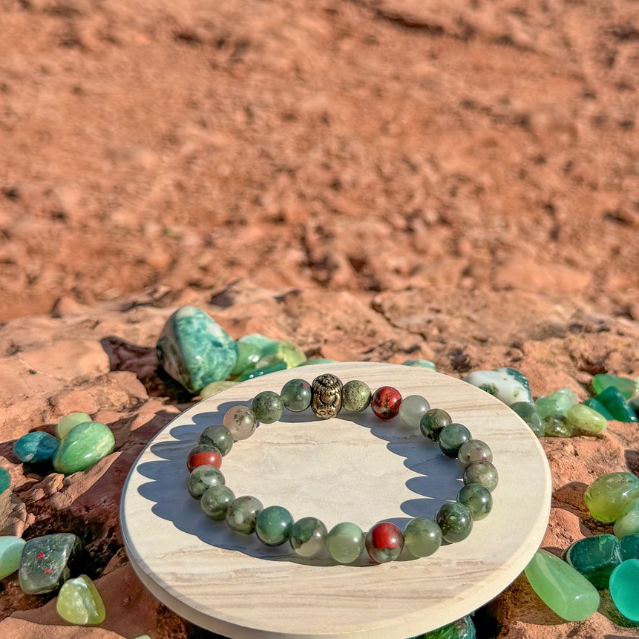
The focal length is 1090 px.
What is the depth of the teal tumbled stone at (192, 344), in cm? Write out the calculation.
Opposite edges: (167, 320), (226, 379)
Physical size ≈ 2.3 cm
Apparent size = √((226 - 167)² + (379 - 320)²) = 83 px
Distance from the camera = focal length × physical size / apparent size = 1090 × 2.3 / 83 = 30.2 cm
